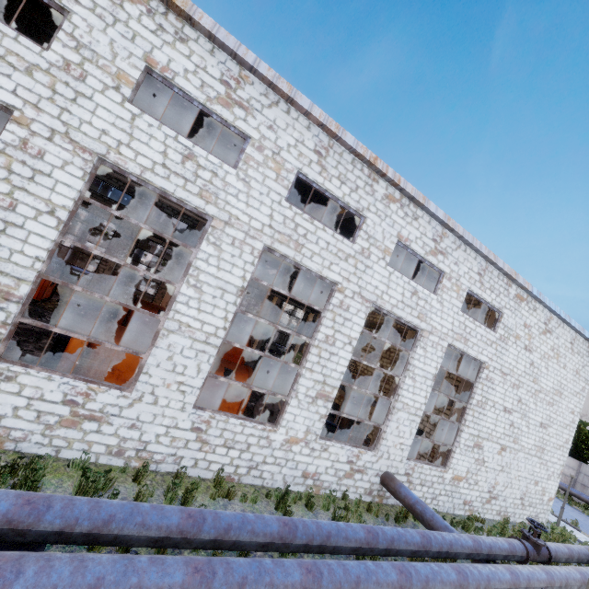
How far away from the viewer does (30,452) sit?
22.3 ft

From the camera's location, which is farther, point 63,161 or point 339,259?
point 339,259

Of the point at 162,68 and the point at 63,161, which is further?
the point at 162,68

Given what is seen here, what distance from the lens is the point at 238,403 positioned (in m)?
11.8

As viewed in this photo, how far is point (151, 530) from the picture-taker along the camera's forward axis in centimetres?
479

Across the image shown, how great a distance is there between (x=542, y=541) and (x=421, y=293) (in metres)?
9.58

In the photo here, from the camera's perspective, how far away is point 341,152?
31.4 ft

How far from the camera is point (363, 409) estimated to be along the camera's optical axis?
1975cm

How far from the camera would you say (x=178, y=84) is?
745 cm

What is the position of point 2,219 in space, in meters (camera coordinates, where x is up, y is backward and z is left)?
(1.60, -6.27, 6.22)

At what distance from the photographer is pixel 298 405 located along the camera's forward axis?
31.7 feet

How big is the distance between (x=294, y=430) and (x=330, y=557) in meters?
3.25

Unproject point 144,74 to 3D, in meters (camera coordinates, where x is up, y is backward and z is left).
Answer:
(5.39, -7.20, 3.68)

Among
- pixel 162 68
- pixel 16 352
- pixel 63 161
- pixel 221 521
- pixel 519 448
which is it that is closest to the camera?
pixel 221 521

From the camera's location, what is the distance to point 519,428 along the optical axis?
50.1 feet

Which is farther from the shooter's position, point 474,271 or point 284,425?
point 474,271

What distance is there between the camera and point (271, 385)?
71.2 ft

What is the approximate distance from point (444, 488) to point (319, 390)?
853cm

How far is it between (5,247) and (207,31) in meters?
6.98

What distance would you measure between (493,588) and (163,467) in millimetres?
8900

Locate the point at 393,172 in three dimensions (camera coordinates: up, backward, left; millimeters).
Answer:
(4231, -10219, -3433)

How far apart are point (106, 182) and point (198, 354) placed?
20.8 meters

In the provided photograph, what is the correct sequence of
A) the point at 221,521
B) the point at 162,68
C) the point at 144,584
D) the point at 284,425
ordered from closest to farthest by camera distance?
the point at 144,584, the point at 221,521, the point at 162,68, the point at 284,425
